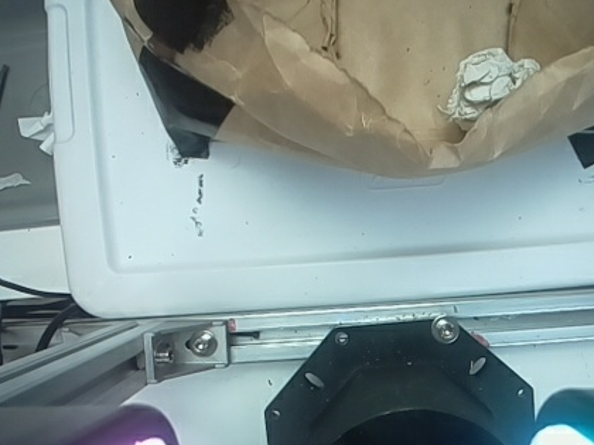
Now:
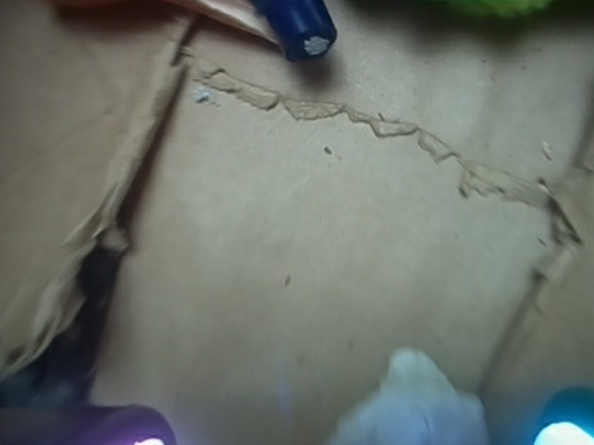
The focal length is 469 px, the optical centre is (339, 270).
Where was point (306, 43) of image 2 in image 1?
out of view
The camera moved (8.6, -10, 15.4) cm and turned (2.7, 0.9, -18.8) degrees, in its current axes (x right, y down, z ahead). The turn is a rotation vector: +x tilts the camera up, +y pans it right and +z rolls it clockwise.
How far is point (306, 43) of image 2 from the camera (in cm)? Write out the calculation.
Match in image 1: out of view, so can't triangulate
Depth by eye ≈ 9.7 cm
